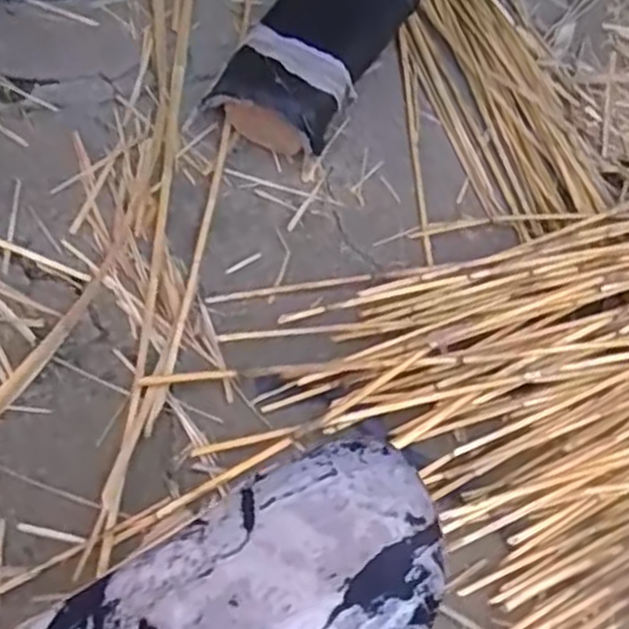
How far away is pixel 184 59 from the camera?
1157 mm

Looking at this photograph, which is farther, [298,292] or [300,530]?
[298,292]

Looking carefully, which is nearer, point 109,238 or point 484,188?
point 109,238

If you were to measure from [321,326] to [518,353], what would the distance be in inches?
9.30

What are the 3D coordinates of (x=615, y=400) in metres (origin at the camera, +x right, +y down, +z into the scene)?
(0.351, 0.100, 0.879)

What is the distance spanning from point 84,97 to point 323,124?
0.338 metres

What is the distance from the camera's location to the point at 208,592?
34.9cm

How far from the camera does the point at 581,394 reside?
88.0cm

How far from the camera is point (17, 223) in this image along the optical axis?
0.933 m

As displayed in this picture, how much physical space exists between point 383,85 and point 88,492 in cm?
73.1

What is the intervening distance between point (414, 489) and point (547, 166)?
0.851 metres

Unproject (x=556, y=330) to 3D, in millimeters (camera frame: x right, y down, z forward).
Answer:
(291, 19, 912)

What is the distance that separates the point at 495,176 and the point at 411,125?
0.474 ft

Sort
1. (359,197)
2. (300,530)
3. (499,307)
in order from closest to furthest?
(300,530), (499,307), (359,197)

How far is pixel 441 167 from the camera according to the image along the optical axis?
1108 mm

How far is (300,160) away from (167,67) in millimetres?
267

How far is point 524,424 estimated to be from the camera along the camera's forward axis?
2.846 feet

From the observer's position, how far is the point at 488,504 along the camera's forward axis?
0.804 metres

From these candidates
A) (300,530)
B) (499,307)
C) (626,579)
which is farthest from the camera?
(499,307)

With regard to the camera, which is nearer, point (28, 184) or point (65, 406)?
point (65, 406)

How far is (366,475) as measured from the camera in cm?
38.1

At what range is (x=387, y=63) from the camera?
1.183 m

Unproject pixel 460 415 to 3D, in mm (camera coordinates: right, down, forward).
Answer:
(167, 116, 866)
